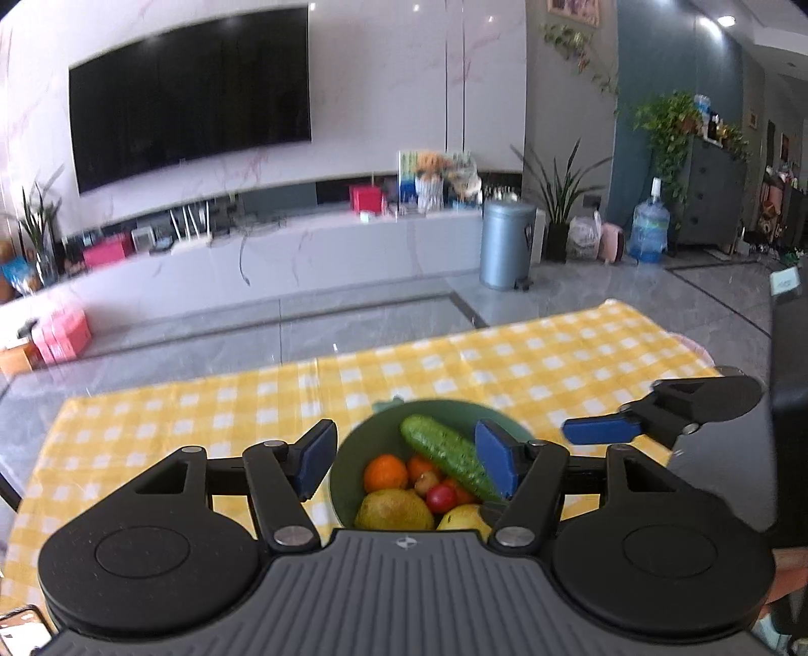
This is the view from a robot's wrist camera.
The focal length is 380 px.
The width across the grey bin works out to 0.8 feet.
The camera is separated from the grey bin by 5.4 feet.
Weighing the white TV bench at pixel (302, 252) against the bowl for camera distance, the nearer is the bowl.
